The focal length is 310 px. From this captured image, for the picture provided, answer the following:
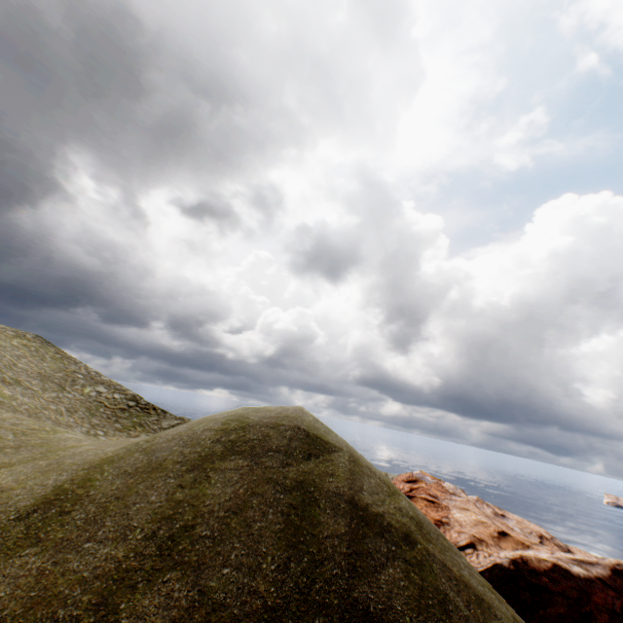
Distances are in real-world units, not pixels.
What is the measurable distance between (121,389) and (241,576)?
3456cm

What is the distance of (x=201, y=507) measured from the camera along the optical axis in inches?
301

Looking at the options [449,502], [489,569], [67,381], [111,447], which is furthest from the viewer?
[67,381]

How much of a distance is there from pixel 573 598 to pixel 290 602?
1535 centimetres

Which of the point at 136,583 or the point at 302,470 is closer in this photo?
the point at 136,583

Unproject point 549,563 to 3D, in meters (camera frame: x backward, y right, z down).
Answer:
(-14.13, 10.80, 11.42)

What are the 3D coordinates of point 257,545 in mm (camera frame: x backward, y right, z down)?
(-6918, -1200, 5199)

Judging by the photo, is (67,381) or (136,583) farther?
(67,381)

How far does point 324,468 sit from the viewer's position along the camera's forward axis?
960cm

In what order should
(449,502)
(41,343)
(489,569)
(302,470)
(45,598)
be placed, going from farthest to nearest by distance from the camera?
1. (41,343)
2. (449,502)
3. (489,569)
4. (302,470)
5. (45,598)

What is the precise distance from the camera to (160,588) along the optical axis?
233 inches

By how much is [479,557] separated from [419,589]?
10.4m

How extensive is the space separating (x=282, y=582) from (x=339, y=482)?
3.16m

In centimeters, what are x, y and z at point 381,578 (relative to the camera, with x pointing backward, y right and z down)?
(-695, 155, 596)

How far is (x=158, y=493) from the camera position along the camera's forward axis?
802 cm

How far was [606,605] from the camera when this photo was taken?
13.8 metres

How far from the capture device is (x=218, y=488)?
8266 millimetres

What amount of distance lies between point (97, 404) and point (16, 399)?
31.5 feet

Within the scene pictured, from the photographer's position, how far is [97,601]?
18.5ft

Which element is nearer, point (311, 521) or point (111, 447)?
point (311, 521)

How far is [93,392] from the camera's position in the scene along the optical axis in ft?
104

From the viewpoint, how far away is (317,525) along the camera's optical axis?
767 cm

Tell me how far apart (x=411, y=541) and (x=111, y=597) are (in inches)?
269
